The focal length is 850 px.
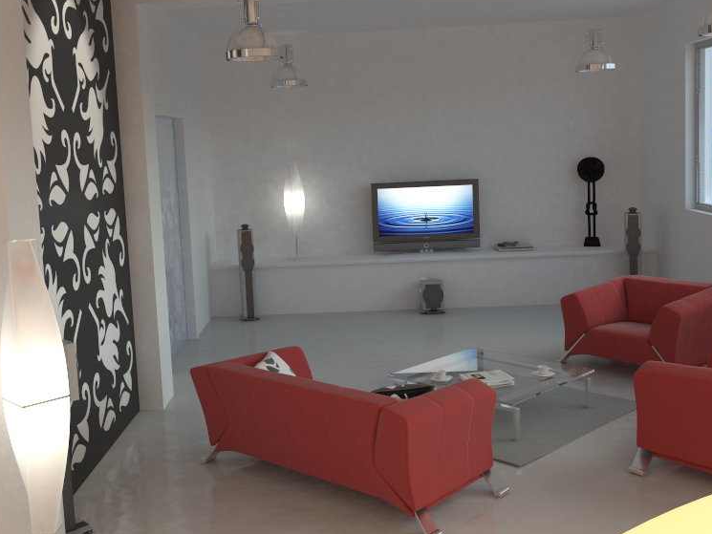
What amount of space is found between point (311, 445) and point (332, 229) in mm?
6255

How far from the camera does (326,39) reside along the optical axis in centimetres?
1074

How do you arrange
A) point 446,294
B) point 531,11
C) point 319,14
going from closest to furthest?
point 319,14, point 531,11, point 446,294

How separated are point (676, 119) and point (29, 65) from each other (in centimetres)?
739

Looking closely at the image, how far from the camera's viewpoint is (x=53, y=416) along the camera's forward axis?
3.81 m

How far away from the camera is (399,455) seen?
15.1 ft

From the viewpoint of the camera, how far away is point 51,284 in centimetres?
505

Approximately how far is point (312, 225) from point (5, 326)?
744 cm

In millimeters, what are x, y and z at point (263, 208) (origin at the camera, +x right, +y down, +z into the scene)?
(-1219, -766, 11063)

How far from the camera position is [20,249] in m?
3.69

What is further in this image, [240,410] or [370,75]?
[370,75]

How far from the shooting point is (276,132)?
10914 mm

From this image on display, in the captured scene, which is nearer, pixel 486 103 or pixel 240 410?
pixel 240 410

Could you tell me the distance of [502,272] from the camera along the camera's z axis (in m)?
10.6

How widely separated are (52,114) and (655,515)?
4.25 meters

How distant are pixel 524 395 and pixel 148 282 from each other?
307 cm

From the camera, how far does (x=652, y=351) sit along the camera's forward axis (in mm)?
7198

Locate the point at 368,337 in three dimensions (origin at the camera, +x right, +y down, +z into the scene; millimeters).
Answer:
(131, 765, 9257)

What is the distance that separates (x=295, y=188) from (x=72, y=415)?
5.73 m

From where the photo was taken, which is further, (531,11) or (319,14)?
(531,11)

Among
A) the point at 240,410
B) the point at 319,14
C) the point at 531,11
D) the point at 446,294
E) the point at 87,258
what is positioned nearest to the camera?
the point at 240,410

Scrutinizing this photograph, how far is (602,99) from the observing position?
1087 centimetres

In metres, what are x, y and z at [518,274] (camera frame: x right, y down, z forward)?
(2.00, 0.09, 10.60)
